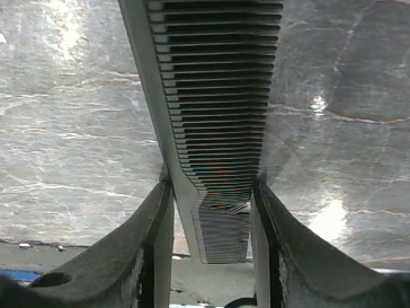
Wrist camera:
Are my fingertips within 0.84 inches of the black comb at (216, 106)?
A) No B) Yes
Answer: A
